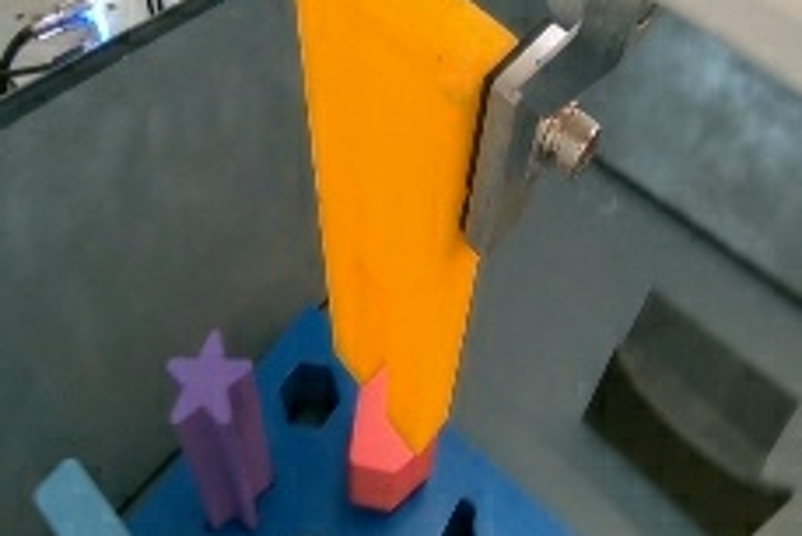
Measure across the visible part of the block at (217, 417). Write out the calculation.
Physical size ≈ 9.9 cm
Endpoints: (204, 346), (235, 515)
Apparent size = √((235 − 204)² + (515 − 346)²) = 172 px
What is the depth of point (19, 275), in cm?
35.6
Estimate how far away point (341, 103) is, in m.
0.14
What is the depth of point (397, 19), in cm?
12.0
